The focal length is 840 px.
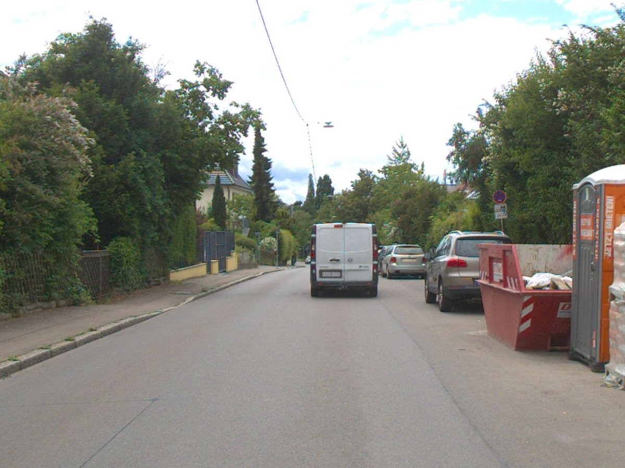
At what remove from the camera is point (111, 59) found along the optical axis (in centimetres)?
2487

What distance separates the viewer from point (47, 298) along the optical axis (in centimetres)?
1686

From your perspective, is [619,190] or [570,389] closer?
[570,389]

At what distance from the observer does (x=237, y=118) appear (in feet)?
90.0

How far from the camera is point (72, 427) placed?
695 centimetres

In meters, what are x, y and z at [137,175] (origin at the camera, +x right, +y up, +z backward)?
(-4.82, 1.55, -23.61)

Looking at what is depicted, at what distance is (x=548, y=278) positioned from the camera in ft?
41.7

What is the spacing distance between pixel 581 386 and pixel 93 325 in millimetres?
9110

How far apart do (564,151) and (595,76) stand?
3.90 meters

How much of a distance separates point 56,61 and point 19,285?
10255mm

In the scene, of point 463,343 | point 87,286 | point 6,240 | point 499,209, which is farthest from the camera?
point 499,209

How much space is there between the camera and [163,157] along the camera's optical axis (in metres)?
29.0

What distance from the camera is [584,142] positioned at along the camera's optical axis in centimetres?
1921

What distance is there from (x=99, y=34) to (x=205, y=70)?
3.53 meters

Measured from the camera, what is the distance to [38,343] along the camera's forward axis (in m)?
12.1

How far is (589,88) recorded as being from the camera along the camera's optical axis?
18.6 meters

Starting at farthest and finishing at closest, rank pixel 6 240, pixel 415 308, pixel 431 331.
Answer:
pixel 415 308
pixel 6 240
pixel 431 331

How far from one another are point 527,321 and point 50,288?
1015cm

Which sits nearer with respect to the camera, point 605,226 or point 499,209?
point 605,226

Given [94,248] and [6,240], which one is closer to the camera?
[6,240]

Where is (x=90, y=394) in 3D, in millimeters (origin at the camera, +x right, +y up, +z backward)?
(-2178, -1513, -8443)

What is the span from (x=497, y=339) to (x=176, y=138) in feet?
49.7

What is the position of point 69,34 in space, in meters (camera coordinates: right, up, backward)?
(-7.01, 5.49, -24.71)
